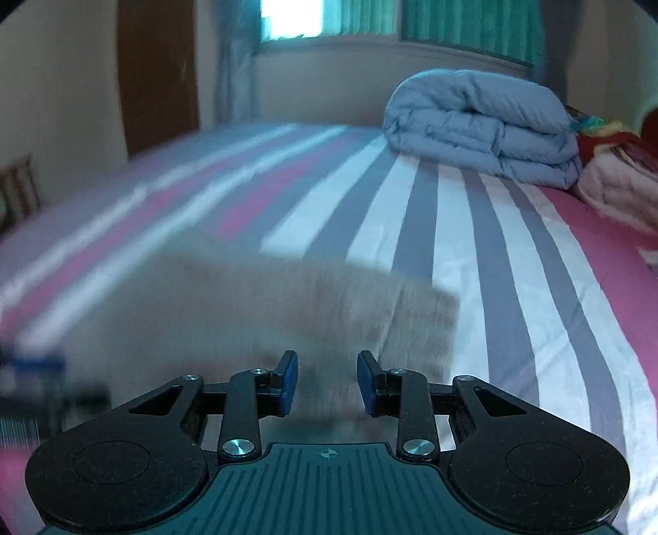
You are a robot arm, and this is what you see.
Input: which is deeper the surface at (x=302, y=35) or the folded grey-blue quilt at pixel (x=481, y=128)
Output: the surface at (x=302, y=35)
Input: Range to the surface at (x=472, y=425)? Round it.
Output: roughly 6 cm
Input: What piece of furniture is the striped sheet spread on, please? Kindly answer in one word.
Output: Bed
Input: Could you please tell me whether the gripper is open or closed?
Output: The gripper is open.
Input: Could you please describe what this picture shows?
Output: A gripper is held over a bed with a striped sheet, with a blurry piece of greyish-beige cloth in front of it and folded bedding near a window at the back.
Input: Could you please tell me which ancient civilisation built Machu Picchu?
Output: The Inca
